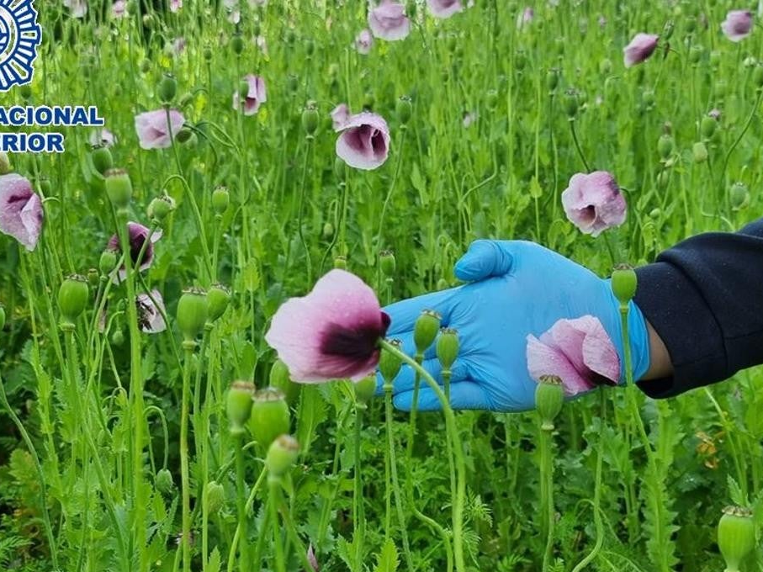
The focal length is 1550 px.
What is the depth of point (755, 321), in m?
1.499
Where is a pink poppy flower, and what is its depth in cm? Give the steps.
Position in the image: (329, 330)
Edge pixels: (282, 359), (377, 301)
Size in the image = sqrt((377 - 282)**2 + (359 - 301)**2) = 111 px
Physical size ~ 7.2 cm
Depth = focal length * physical size / size in the image = 1550 * 7.2 / 111 = 100.5 cm
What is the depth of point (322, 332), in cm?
100.3
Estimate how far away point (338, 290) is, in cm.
99.9
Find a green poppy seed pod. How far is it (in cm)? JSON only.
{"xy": [735, 537], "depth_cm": 103.0}
